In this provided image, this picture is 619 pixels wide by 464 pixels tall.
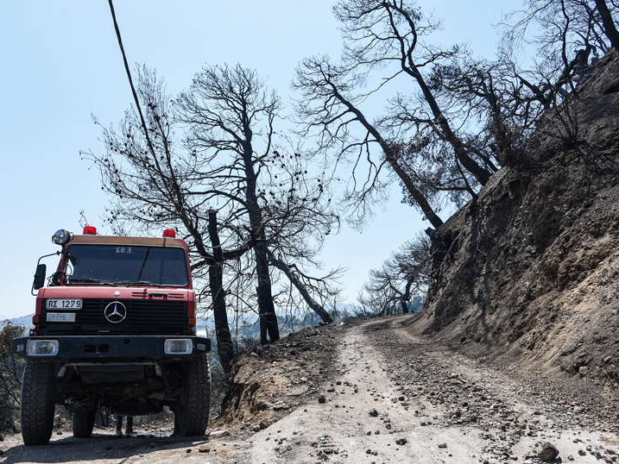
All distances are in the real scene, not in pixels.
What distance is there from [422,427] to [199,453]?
104 inches

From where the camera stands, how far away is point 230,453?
5.53 meters

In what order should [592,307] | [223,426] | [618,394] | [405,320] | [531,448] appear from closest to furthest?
1. [531,448]
2. [618,394]
3. [592,307]
4. [223,426]
5. [405,320]

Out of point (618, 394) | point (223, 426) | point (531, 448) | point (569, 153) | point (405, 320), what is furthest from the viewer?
point (405, 320)

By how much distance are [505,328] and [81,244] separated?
320 inches

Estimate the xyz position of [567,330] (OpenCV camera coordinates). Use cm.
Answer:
(396, 152, 774)

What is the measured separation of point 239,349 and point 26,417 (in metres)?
7.84

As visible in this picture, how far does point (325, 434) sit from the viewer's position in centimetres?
594

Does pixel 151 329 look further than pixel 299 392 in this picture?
No

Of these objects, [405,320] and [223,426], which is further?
[405,320]

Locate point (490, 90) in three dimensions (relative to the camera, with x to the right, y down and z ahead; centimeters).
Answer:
(555, -433, 1536)

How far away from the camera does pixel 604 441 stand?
194 inches

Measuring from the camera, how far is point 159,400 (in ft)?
25.4

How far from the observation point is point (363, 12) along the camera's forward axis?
22504mm

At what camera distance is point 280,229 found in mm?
15162

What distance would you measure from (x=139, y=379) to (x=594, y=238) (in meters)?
7.97

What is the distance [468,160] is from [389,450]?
15827mm

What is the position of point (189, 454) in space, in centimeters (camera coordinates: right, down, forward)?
(-135, 249, 547)

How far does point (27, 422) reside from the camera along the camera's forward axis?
6404 mm

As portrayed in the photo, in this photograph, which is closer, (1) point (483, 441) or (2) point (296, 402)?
(1) point (483, 441)

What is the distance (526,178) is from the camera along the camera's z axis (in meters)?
12.4

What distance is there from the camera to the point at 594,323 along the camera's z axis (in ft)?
23.6

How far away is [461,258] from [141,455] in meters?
13.0
